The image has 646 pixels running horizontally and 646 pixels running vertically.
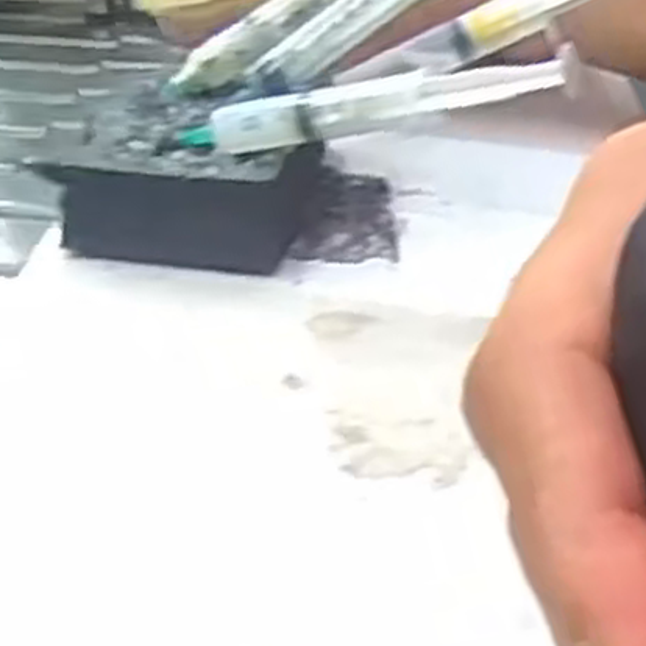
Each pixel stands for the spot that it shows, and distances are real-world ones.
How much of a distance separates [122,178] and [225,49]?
103 mm

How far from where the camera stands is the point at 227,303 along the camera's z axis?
1.261 feet

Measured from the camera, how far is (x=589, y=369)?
14.5cm

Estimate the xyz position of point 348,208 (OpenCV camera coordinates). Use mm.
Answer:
(10, -43, 445)

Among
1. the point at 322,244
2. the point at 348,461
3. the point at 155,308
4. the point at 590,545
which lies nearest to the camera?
the point at 590,545

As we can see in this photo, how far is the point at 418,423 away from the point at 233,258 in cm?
12.0

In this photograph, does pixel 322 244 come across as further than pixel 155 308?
Yes

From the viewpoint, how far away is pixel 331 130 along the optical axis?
1.273 ft

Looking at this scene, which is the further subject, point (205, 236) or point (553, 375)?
point (205, 236)

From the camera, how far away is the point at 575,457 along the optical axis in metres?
0.139

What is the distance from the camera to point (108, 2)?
2.901ft

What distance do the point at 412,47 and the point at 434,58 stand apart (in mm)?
11

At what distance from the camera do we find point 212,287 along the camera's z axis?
0.389 m

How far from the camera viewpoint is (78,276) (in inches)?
15.76

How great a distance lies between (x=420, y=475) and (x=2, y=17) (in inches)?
27.73

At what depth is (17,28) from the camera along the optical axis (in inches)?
34.32

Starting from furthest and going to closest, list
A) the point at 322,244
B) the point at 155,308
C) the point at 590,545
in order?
the point at 322,244
the point at 155,308
the point at 590,545

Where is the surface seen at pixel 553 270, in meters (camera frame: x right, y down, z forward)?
(0.031, -0.007, 0.157)

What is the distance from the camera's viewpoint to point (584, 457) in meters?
0.139

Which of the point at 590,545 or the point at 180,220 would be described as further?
the point at 180,220

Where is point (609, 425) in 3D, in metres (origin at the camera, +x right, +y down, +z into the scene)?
(0.034, 0.012, 0.141)

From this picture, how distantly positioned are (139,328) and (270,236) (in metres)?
0.066

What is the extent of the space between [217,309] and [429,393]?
0.084 m
